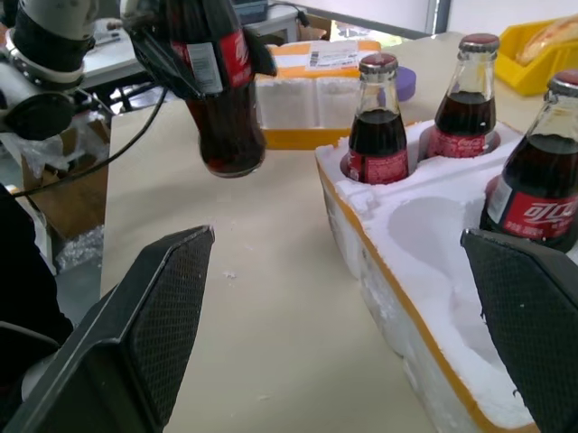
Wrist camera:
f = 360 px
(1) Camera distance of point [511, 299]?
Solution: Estimated at 7.7 centimetres.
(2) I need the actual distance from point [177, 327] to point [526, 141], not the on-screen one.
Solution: Around 23.8 centimetres, point to point.
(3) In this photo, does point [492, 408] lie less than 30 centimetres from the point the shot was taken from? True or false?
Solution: True.
